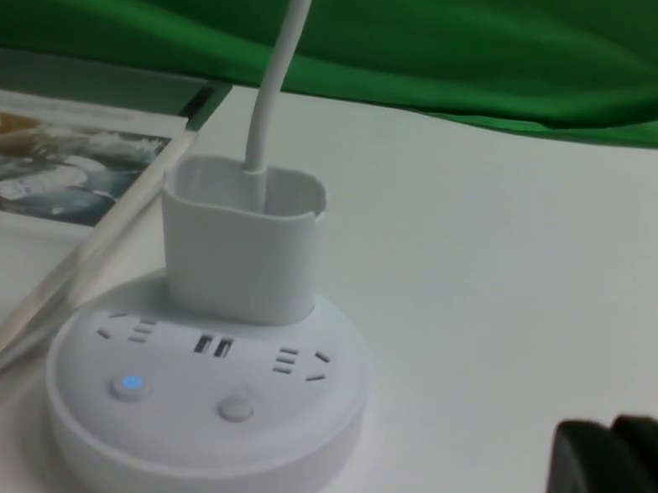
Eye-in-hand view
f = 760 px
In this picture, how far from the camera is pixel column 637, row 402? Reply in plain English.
The distance between the camera and pixel column 637, row 402 comes out to 13.6 inches.
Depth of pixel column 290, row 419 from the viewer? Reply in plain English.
Looking through the camera, pixel column 290, row 419 is about 11.2 inches away.
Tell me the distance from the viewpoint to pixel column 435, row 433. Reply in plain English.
The range from the camera to pixel column 435, row 433 is 12.5 inches.
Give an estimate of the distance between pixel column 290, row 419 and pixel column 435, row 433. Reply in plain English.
From pixel column 290, row 419 to pixel column 435, row 433 it is 2.7 inches.
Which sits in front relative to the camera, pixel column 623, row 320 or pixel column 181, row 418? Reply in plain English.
Between pixel column 623, row 320 and pixel column 181, row 418, the one that comes first in depth is pixel column 181, row 418.
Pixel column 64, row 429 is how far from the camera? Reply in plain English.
From the viewpoint of this photo, pixel column 64, row 429 is 11.0 inches away.
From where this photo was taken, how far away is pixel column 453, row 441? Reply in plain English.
The camera sees pixel column 453, row 441 at a depth of 12.5 inches.
